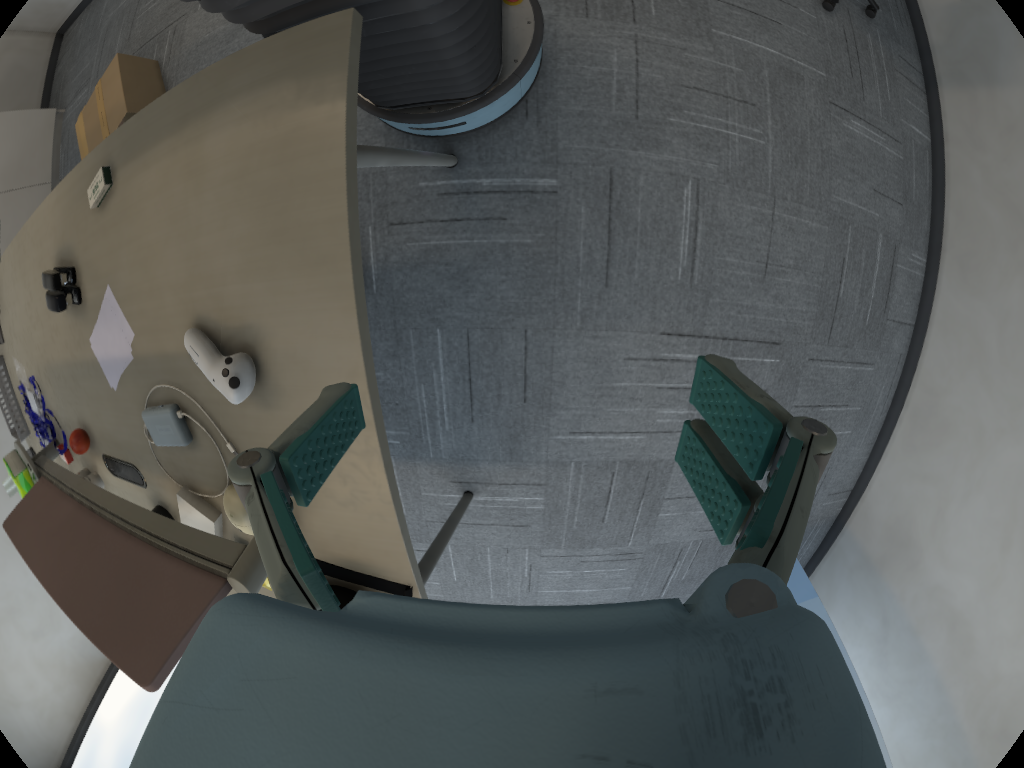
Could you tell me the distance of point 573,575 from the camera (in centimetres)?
160.5

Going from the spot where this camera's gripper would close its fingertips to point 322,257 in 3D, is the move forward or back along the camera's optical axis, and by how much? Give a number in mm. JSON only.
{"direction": "forward", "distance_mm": 179}

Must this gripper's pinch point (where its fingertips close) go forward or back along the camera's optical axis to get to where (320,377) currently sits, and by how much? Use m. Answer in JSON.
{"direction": "forward", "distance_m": 0.234}

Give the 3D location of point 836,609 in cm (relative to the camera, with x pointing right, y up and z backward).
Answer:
(186.5, -129.6, -127.0)

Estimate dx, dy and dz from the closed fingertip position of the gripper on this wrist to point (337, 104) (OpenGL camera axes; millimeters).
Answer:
(-163, 263, -116)

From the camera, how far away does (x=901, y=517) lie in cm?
99.0

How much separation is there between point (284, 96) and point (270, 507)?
0.388 meters

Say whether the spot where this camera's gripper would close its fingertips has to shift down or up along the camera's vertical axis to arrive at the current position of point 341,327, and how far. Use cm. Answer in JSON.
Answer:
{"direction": "up", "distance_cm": 6.5}

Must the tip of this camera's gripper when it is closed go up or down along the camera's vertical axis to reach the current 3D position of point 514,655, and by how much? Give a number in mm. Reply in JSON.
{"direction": "down", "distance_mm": 19}

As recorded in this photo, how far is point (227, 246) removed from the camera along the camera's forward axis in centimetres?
30.2

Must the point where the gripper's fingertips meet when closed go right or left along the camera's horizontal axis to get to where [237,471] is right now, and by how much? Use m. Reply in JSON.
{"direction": "left", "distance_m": 0.076}

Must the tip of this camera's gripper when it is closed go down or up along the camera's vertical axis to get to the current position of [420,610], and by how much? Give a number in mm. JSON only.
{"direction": "down", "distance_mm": 19}

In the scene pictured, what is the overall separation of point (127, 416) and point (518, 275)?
102.1cm

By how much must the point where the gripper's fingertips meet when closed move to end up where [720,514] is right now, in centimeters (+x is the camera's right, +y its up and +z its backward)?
(5.9, -3.1, 3.4)

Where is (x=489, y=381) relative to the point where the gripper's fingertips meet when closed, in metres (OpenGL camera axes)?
(-0.076, 0.017, -1.056)

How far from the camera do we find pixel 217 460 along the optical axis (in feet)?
1.417

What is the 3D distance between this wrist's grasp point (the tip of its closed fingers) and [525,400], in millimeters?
1082

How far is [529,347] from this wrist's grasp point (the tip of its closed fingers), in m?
1.011

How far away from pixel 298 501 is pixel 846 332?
168.5cm

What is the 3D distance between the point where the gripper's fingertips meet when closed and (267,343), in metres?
0.355
